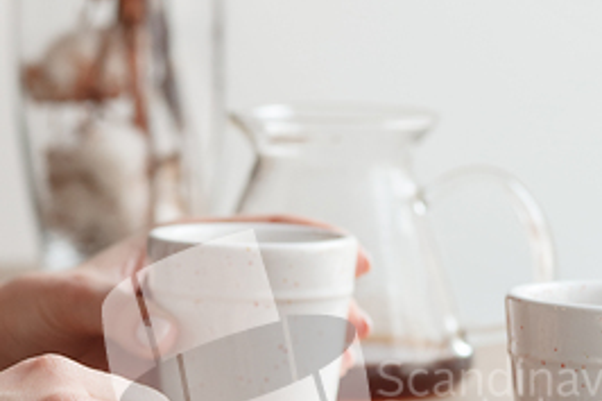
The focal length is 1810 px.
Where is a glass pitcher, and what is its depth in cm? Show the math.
Position in the image: (383, 223)
Edges: (297, 107), (471, 359)
Apparent size = √((471 − 297)² + (359 − 107)²) = 306 px
Physical size ≈ 15.5 cm
Depth = focal length × physical size / apparent size = 1810 × 15.5 / 306 = 91.7 cm
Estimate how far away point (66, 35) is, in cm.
122.3
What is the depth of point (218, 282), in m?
0.811
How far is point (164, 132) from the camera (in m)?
1.253
